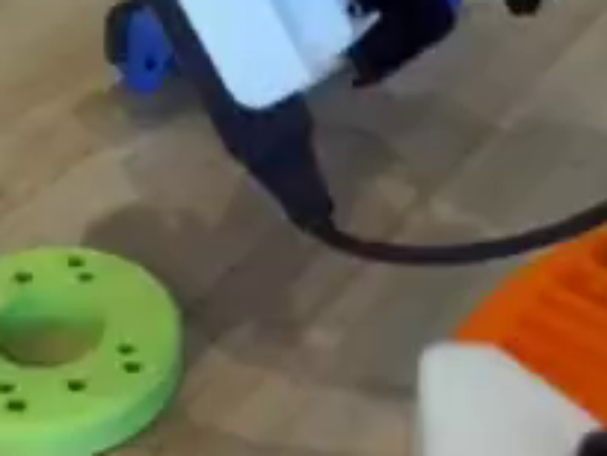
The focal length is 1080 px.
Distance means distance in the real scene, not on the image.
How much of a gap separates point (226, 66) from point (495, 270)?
0.162 meters

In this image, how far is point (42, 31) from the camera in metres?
0.561

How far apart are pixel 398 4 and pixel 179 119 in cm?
15.6

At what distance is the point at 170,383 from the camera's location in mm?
366

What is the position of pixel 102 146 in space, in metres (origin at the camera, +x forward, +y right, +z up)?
(0.487, -0.089, 0.036)

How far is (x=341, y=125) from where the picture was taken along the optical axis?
51.1 cm

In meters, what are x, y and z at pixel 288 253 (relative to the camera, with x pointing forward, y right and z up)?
(0.436, -0.005, -0.010)

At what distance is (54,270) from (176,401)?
6.6 centimetres

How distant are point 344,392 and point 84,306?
0.317 ft

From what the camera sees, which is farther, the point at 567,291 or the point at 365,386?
the point at 365,386

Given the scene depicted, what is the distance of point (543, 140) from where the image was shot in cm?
50.9

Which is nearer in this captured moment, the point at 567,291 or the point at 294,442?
the point at 567,291

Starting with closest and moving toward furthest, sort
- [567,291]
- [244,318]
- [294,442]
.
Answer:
[567,291] < [294,442] < [244,318]

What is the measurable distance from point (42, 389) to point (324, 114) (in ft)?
0.720

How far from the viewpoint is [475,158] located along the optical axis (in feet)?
1.623

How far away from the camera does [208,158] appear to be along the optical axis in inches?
19.03

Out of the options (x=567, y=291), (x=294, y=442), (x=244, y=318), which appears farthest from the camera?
(x=244, y=318)

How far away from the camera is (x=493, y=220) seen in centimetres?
46.0

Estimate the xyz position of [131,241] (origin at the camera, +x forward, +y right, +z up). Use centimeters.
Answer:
(43.7, -6.8, -0.5)

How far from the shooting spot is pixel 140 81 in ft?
1.627

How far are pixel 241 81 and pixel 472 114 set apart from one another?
0.724 ft

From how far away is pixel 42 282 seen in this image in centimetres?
38.9
